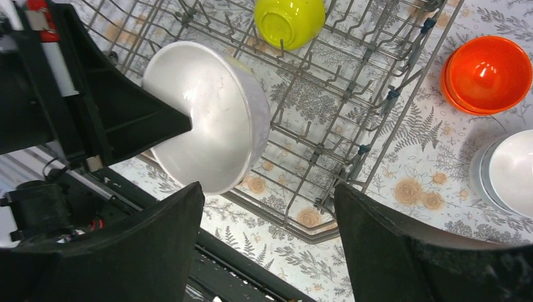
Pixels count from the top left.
<question>In the direction the gripper is pointing, how far off is the white bowl at column 195, row 78?</question>
<answer>10.6 centimetres.</answer>
<question>What's the left-right separation from the fingertips to the white bowl at column 195, row 78?</question>
<answer>Left by 5.9 centimetres.</answer>
